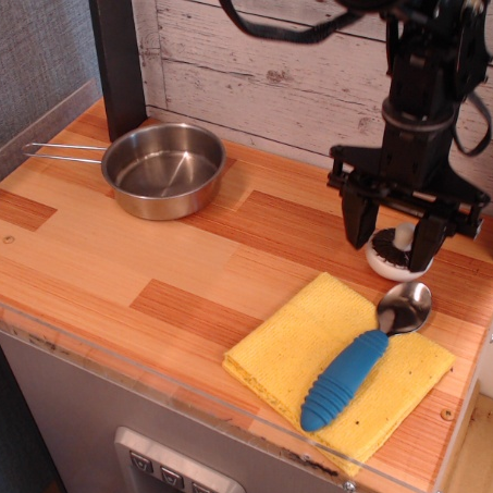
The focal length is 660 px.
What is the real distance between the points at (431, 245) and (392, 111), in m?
0.090
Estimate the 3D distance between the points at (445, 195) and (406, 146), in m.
0.038
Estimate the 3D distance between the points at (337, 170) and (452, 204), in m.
0.077
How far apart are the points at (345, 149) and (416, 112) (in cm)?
6.8
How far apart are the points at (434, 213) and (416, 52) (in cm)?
9.8
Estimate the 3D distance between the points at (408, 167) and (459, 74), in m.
0.066
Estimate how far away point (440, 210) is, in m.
0.401
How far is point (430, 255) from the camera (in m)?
0.417
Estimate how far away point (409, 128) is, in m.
0.363
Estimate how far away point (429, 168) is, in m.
0.390
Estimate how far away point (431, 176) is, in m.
0.402
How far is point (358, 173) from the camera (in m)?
0.424
